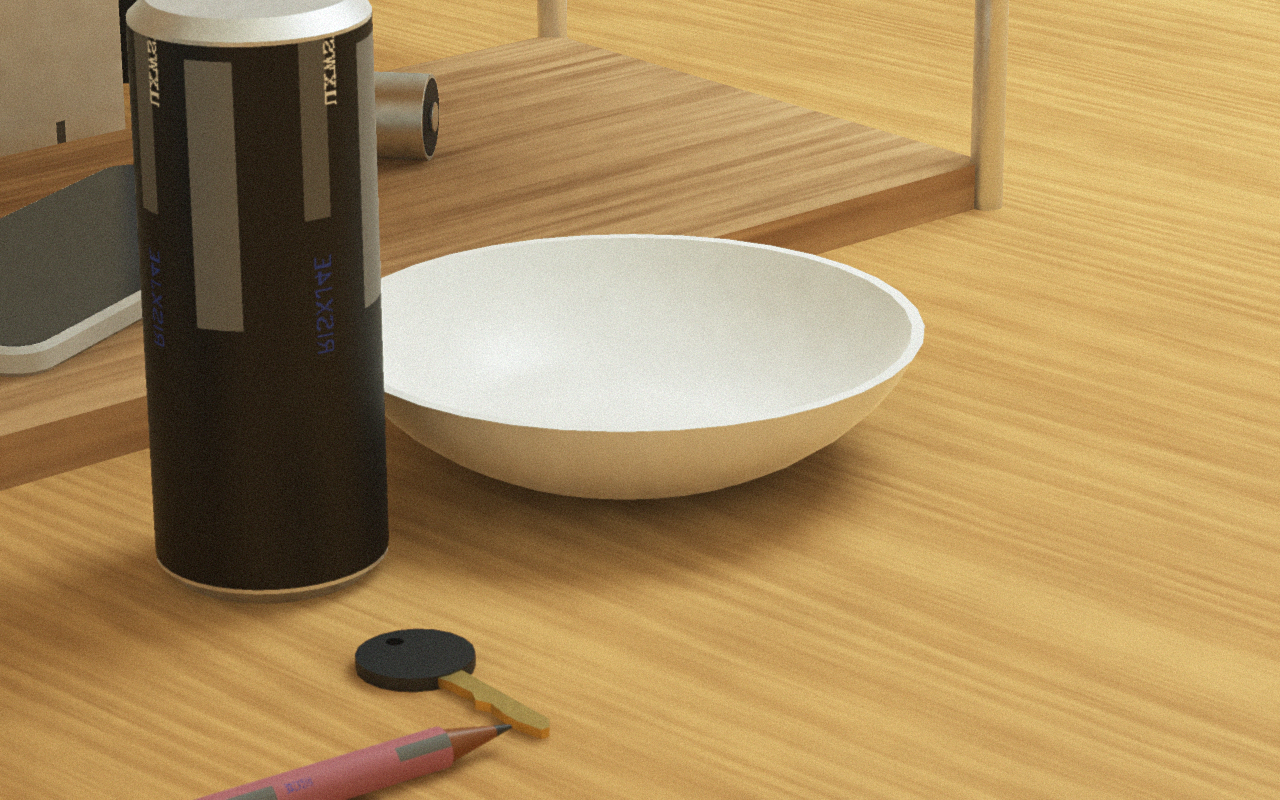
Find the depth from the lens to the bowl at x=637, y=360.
Around 92.6 cm

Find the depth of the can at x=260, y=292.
Around 76.9 cm

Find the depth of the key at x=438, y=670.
Around 75.7 cm

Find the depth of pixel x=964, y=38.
Around 125.8 cm

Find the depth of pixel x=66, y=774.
Around 71.9 cm

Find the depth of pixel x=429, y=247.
Around 99.4 cm

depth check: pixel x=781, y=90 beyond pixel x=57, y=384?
Yes

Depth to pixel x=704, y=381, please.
Around 91.8 cm

